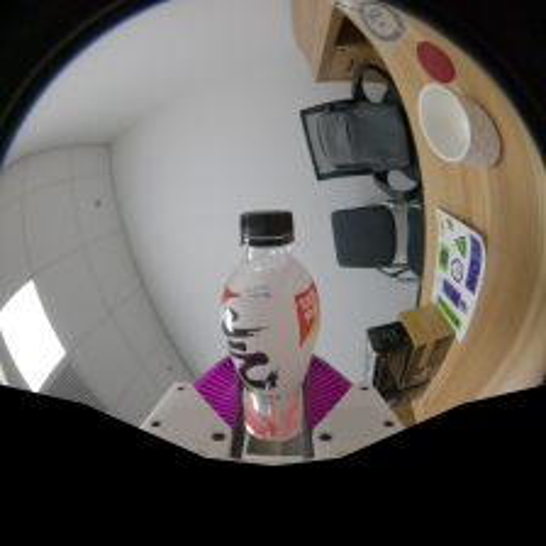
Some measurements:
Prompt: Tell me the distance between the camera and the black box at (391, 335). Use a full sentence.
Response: The black box at (391, 335) has a depth from the camera of 31.8 cm.

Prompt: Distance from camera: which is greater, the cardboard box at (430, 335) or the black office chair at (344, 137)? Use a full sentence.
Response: Checking the cardboard box at (430, 335) against the black office chair at (344, 137), the farther from the camera turns out to be the black office chair.

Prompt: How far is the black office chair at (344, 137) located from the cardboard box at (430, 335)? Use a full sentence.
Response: Taking depth into account, the black office chair at (344, 137) and the cardboard box at (430, 335) are 85.2 cm apart.

